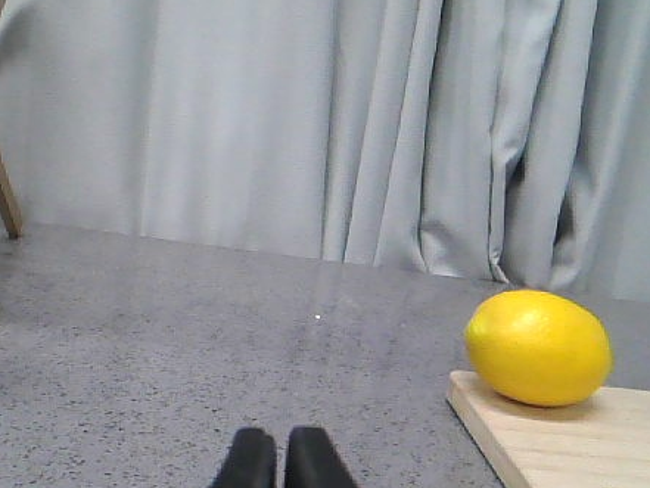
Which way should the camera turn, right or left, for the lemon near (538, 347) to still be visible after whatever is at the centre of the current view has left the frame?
right
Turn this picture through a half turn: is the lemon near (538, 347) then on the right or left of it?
left
